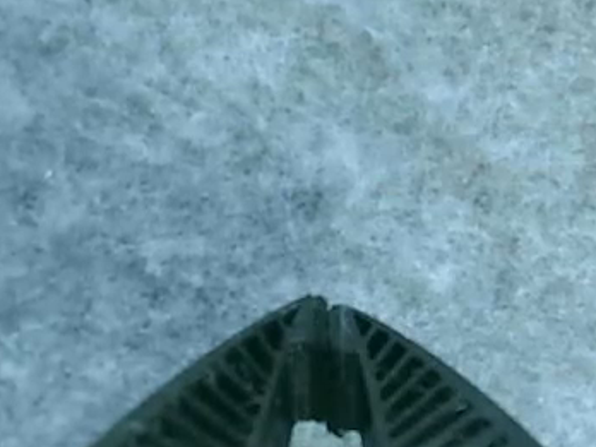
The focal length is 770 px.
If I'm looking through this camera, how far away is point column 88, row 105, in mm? 137 mm
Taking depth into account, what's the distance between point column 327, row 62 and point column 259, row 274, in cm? 3.9 cm
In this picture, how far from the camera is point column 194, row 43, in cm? 13.7 cm
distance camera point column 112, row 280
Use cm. 13.5 cm
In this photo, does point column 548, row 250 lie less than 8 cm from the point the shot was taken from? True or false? false
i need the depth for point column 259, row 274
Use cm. 13.5 cm
